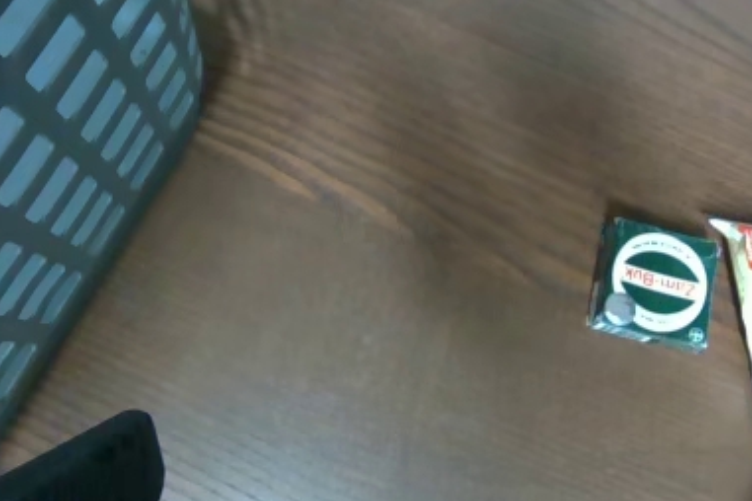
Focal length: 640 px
Query: How far should the hand move laterally to line up with the green packet in centimetres? Digits only. Count right as positive.
Result: 10.6
Query: How far should the end effector advance along its axis to be level with the green packet in centimetres? Digits only.
Result: 24.2
